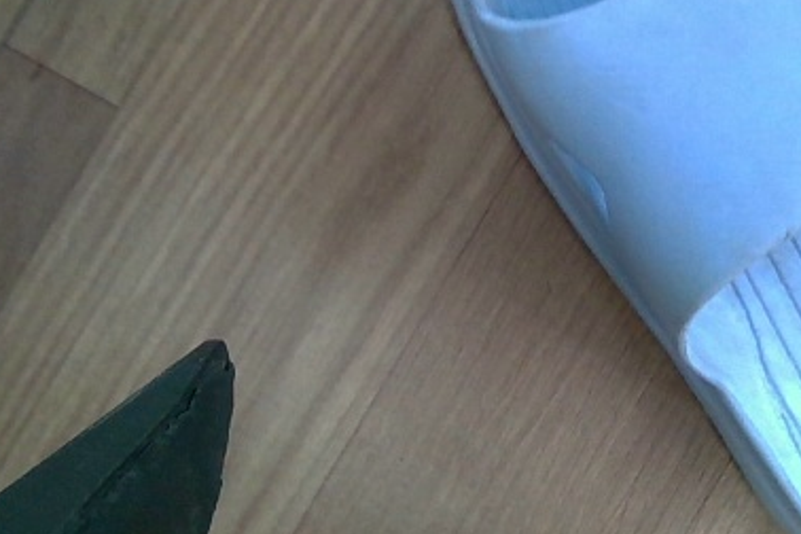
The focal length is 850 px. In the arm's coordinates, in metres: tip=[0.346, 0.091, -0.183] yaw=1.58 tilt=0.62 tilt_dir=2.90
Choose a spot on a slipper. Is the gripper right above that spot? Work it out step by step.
Slipper: at (698, 130)
Spot straight below the gripper: (452, 295)
Error right in the picture ≈ 0.048 m
Error up in the picture ≈ 0.042 m
Picture right, in the arm's axes = (cos(yaw), sin(yaw)) = (cos(1.58), sin(1.58)) = (-0.009, 1.000)
Picture up, in the arm's axes = (-sin(yaw), cos(yaw)) = (-1.000, -0.009)
Move = error right × picture right + error up × picture up = 0.048 × (-0.009, 1.000) + 0.042 × (-1.000, -0.009) = (-0.042, 0.048) m
New position = tip + move = (0.346, 0.091) + (-0.042, 0.048) = (0.304, 0.139) m
Distance to move = √((-0.042)² + 0.048²) = 0.064 m
Lined up (within 0.02 m)? 0.064 ≥ 0.02, so no
